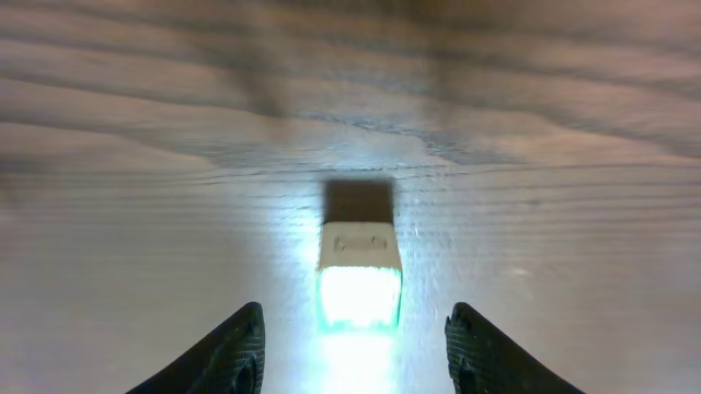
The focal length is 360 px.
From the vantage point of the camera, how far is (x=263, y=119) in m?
0.126

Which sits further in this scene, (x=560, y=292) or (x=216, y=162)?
(x=560, y=292)

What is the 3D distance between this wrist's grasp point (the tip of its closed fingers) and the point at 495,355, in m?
0.040

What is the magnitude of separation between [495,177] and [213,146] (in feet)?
0.353

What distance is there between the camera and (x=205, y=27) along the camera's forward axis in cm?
11.2

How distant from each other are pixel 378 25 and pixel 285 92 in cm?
3.8

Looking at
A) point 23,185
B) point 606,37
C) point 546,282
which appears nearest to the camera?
point 606,37

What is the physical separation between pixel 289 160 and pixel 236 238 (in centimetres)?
4.3

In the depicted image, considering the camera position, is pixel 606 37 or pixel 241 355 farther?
pixel 606 37

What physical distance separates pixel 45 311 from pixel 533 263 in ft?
0.748

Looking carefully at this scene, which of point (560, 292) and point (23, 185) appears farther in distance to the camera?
point (560, 292)

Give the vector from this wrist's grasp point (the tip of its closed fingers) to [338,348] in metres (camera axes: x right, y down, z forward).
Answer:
(-0.006, 0.044, 0.086)

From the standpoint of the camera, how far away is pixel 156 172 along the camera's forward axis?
13.5cm

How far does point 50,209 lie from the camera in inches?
5.57

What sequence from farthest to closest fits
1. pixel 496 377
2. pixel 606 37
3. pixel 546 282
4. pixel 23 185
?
pixel 546 282, pixel 23 185, pixel 606 37, pixel 496 377

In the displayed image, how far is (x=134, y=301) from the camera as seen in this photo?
165 mm

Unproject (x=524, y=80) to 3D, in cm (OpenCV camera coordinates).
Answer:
(5.8, -4.0, 12.1)

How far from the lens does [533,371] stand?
6.0cm

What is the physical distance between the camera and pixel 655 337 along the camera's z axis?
18.1 cm

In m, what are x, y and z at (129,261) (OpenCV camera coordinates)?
(-0.097, 0.028, 0.154)

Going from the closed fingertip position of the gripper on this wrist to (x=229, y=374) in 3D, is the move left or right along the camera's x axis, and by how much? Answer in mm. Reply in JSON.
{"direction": "left", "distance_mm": 24}

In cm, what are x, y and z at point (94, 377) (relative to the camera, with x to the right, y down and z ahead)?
(-13.9, 9.7, 18.9)

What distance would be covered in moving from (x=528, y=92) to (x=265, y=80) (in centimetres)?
9.1

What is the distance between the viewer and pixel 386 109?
12.5cm

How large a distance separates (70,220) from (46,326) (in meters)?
0.069

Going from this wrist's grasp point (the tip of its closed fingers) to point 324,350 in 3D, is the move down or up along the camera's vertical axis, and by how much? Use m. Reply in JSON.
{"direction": "down", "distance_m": 0.045}

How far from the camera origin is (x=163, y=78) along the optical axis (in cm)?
11.9
